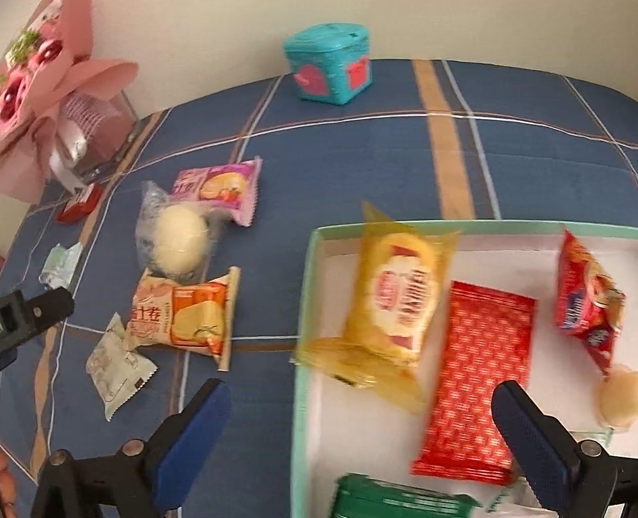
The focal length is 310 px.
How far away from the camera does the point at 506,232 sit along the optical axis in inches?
7.30

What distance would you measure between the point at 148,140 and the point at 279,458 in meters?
0.463

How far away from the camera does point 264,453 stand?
166mm

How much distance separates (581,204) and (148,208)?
373mm

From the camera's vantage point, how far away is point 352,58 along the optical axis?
29.3 centimetres

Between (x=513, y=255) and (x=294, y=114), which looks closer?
(x=513, y=255)

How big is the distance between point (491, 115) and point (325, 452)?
13.67 inches

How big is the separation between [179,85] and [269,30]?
0.175 metres

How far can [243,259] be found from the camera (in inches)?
9.61

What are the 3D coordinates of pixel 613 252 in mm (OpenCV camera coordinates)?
(236, -13, 172)

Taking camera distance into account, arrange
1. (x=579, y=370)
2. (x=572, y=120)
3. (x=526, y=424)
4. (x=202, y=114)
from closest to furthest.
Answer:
1. (x=526, y=424)
2. (x=579, y=370)
3. (x=572, y=120)
4. (x=202, y=114)

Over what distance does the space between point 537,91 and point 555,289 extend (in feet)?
0.992

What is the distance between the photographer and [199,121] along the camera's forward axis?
39.2 cm

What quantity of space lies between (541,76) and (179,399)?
0.578m

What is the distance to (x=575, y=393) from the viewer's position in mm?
135

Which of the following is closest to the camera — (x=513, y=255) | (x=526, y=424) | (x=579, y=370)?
(x=526, y=424)

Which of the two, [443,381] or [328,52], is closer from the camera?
[443,381]

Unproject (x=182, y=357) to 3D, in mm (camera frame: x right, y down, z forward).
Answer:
(-105, 71, 213)

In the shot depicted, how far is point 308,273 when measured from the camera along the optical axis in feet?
0.619

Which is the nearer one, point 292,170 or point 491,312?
point 491,312

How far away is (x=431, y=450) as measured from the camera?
0.137m

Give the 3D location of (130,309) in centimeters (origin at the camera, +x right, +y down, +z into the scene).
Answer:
(-17.6, 4.1, 25.0)

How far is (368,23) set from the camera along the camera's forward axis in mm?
339
